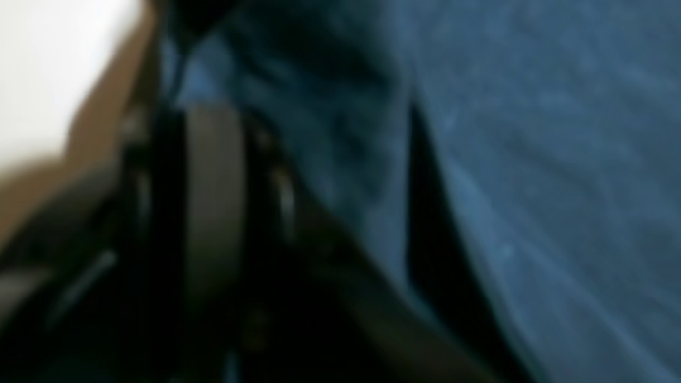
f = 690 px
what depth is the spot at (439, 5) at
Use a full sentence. The spot at (439, 5) sits 0.175 meters from the camera.
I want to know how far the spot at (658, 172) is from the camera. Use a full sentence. From where the picture was taken, the spot at (658, 172) is about 0.225 meters away.
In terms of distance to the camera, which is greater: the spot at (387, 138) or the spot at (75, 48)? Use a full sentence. When the spot at (387, 138) and the spot at (75, 48) are compared by camera distance, the farther is the spot at (387, 138).
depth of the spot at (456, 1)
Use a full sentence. From the lens, the spot at (456, 1) is about 0.178 meters away.
